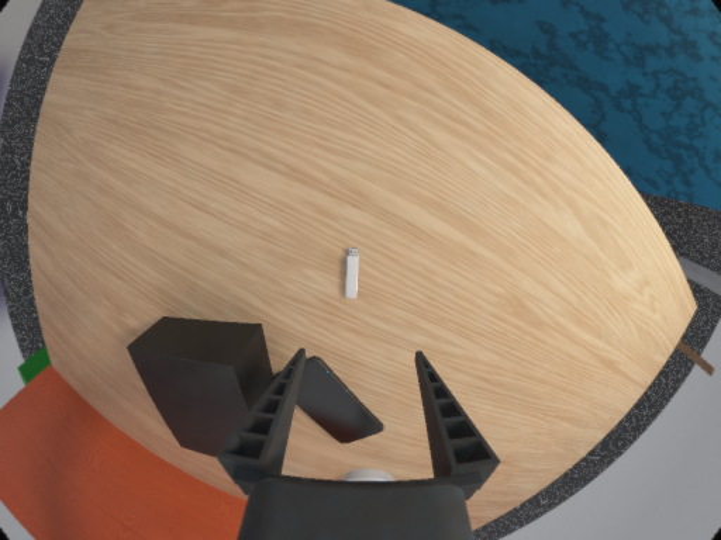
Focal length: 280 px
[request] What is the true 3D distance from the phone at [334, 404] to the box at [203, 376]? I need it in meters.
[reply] 0.161 meters
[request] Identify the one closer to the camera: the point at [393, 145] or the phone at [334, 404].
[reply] the point at [393, 145]
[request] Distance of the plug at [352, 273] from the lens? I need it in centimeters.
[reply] 25.4 centimeters
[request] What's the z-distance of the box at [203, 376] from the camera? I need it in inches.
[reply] 8.6 inches
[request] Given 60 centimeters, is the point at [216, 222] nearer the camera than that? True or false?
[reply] true
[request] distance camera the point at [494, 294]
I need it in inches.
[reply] 10.3 inches
